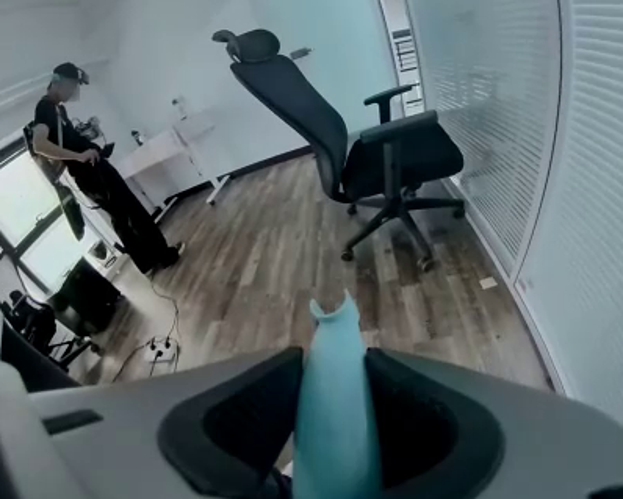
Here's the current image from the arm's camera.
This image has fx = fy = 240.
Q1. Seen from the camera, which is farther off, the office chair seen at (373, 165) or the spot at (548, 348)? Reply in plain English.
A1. The farther one is the office chair seen at (373, 165).

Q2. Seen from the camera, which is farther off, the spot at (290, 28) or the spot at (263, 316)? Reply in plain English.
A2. The farther one is the spot at (290, 28).

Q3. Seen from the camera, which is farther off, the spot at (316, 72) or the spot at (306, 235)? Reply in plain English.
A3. The farther one is the spot at (316, 72).

